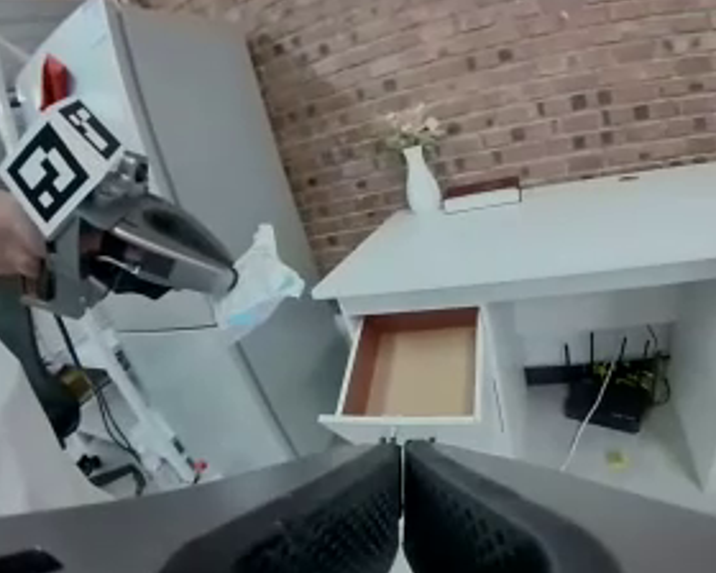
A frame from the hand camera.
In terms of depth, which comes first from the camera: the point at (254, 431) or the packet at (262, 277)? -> the packet at (262, 277)
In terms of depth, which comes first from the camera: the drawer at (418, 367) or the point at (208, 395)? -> the drawer at (418, 367)
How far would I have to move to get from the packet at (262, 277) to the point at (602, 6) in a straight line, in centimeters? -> 130.9 cm
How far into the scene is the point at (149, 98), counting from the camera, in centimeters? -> 89.5 cm
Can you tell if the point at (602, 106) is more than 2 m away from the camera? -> no
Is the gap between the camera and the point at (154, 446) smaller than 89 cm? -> no
